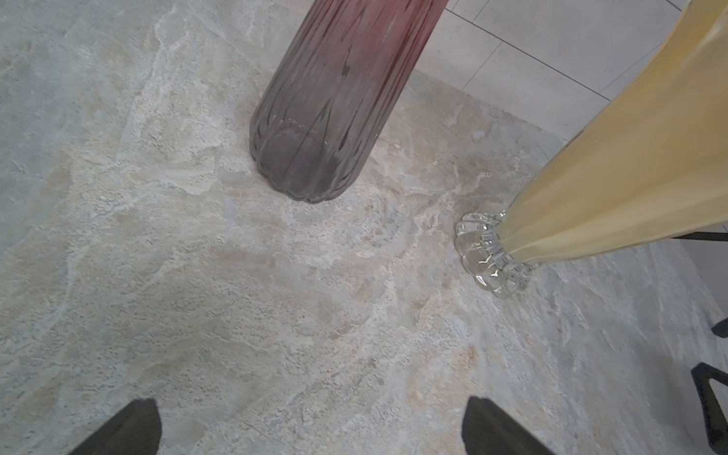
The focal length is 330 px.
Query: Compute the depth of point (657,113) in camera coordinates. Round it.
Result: Depth: 22 cm.
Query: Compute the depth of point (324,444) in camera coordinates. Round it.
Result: Depth: 20 cm.
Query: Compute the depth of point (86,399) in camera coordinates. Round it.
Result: Depth: 15 cm.
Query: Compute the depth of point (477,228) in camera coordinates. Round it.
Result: Depth: 36 cm.
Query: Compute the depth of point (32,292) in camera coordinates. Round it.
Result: Depth: 16 cm.
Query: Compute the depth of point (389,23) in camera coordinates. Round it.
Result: Depth: 18 cm.
